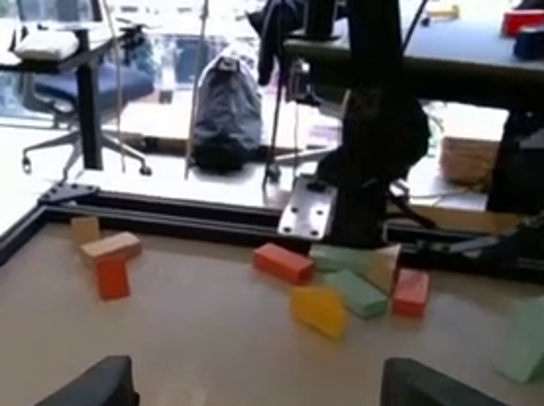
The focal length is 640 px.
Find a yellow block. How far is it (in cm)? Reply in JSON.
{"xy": [319, 310], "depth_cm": 58.0}
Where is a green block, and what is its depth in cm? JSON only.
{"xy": [362, 297], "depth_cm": 60.0}
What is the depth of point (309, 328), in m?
0.583
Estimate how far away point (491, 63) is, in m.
0.858
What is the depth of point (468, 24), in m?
1.099
